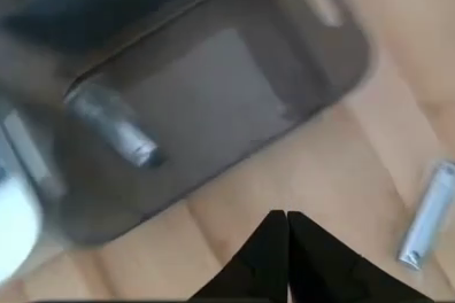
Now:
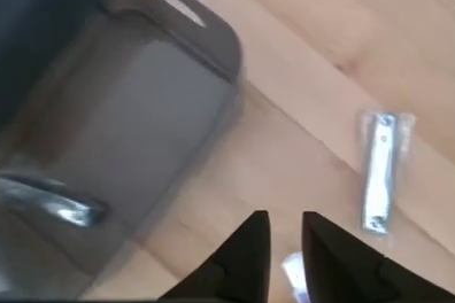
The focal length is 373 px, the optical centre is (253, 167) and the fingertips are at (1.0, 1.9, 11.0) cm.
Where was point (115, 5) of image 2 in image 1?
out of view
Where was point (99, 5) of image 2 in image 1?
out of view
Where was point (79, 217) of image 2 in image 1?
[141, 153]
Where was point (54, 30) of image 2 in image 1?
out of view
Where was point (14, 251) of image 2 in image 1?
[69, 162]
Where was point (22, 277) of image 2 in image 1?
[76, 189]
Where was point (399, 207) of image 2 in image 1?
[435, 252]
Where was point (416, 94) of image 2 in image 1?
out of view
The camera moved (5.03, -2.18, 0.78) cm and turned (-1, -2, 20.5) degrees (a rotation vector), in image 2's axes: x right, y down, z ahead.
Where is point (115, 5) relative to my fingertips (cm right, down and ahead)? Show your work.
Same point in image 1: out of view, so can't triangulate
Depth ≈ 26.6 cm
Right of the camera ≈ -9.9 cm
Down from the camera ≈ -11.7 cm
From the fingertips = (right, down, depth) − fingertips = (-9.9, -11.7, 26.6) − (1.0, 1.9, 11.0) = (-10.9, -13.6, 15.6) cm
Between the fingers? no
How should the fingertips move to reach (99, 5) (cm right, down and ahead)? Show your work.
Same point in image 1: out of view, so can't triangulate
Depth ≈ 26.0 cm
Right of the camera ≈ -10.9 cm
Down from the camera ≈ -11.4 cm
From the fingertips = (right, down, depth) − fingertips = (-10.9, -11.4, 26.0) − (1.0, 1.9, 11.0) = (-11.9, -13.3, 15.0) cm
Between the fingers? no
